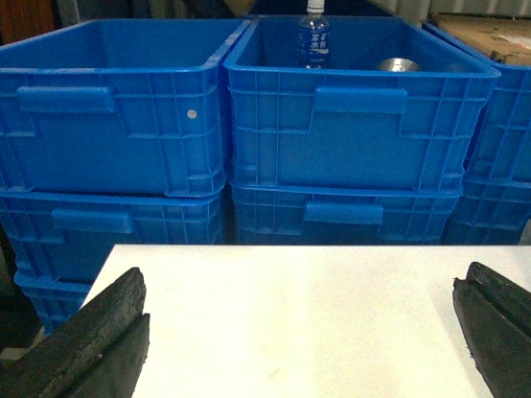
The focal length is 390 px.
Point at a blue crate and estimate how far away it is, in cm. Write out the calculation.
Location: (351, 125)
Edge pixels: (233, 101), (483, 105)
Span in the image = sqrt((483 - 233)^2 + (105 - 101)^2) = 250 px
Physical span: about 29.3 cm
Depth = focal length * physical span / span in the image = 390 * 29.3 / 250 = 45.7 cm
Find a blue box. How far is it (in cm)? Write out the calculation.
Location: (287, 214)
Edge pixels: (235, 213), (445, 222)
Span in the image = sqrt((445 - 235)^2 + (222 - 213)^2) = 210 px
Physical span: about 29.3 cm
Depth = focal length * physical span / span in the image = 390 * 29.3 / 210 = 54.4 cm
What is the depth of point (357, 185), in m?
0.512
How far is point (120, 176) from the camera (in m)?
0.477
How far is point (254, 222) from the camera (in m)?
0.550
